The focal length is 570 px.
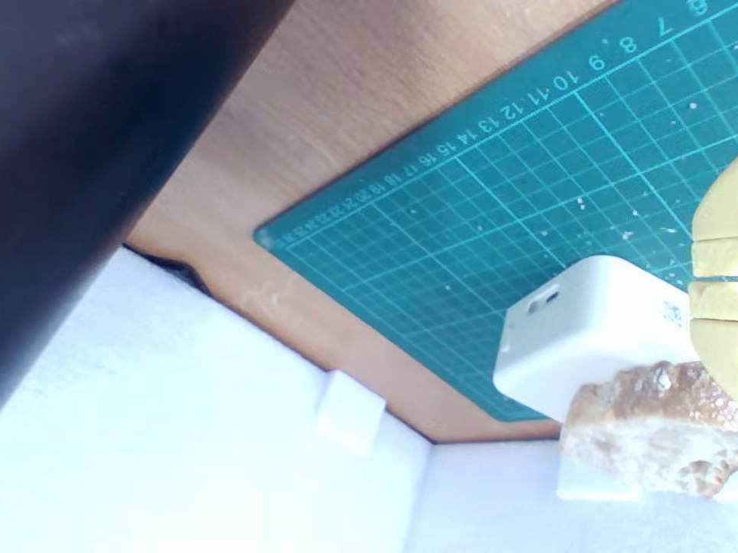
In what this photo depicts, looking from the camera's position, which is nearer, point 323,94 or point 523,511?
point 323,94

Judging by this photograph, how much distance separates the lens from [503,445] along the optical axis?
61.1 cm

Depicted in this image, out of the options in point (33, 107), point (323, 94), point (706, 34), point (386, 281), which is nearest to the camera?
point (33, 107)

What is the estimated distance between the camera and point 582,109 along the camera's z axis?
0.885 ft

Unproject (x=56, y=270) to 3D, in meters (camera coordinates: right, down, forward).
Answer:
(-0.067, -0.001, 0.123)

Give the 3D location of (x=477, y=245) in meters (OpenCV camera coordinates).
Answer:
(0.071, -0.020, 0.373)

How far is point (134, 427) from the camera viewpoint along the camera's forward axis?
48.3 centimetres

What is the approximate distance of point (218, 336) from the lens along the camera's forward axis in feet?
1.813

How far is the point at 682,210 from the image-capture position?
297 mm

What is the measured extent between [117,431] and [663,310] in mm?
419

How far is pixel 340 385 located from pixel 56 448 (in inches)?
10.67

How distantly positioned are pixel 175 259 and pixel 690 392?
0.431 meters

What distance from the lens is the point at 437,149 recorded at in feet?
1.046

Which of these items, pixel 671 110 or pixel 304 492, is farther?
pixel 304 492

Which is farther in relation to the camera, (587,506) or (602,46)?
(587,506)

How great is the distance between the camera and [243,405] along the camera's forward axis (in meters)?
0.549

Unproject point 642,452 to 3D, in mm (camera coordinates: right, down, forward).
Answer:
(157, 101, 326)

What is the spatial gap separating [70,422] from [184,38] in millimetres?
399

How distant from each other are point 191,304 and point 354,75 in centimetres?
32.0

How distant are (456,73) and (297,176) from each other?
0.455 feet

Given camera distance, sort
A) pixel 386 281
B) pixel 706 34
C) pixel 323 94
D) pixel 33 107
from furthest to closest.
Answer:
1. pixel 386 281
2. pixel 323 94
3. pixel 706 34
4. pixel 33 107

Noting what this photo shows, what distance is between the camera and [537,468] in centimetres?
56.0

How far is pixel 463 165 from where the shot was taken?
0.322m
